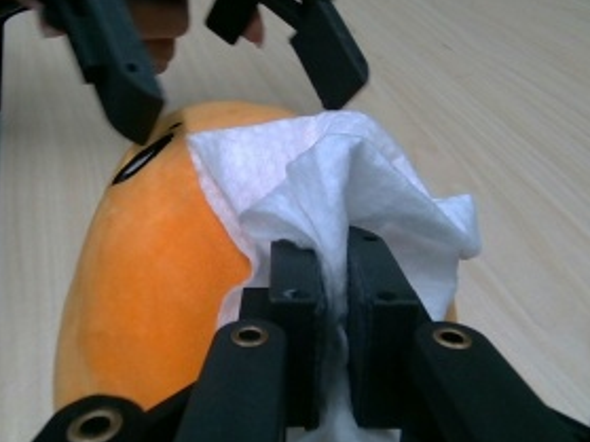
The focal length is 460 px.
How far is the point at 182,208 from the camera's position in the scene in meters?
0.11

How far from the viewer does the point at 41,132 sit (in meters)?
0.30

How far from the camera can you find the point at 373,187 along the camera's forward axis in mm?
97

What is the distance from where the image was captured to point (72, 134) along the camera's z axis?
302mm

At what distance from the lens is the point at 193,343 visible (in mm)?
100

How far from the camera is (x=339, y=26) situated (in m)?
0.18

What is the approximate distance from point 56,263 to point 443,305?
19.7 cm

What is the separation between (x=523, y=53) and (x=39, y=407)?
0.41 m

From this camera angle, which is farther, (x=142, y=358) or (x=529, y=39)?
(x=529, y=39)

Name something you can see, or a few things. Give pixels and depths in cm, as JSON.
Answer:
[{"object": "crumpled white tissue", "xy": [337, 191], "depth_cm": 9.1}]

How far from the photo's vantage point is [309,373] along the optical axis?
0.08 m

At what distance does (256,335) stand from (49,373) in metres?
0.16

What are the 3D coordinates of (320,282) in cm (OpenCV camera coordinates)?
(0.4, 1.1, 8.2)

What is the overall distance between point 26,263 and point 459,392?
23.3 centimetres

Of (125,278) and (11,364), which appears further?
(11,364)

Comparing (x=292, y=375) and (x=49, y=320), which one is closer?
(x=292, y=375)

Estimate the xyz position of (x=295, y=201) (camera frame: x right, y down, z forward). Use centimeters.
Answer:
(0.0, -0.4, 9.3)

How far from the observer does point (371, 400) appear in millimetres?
77
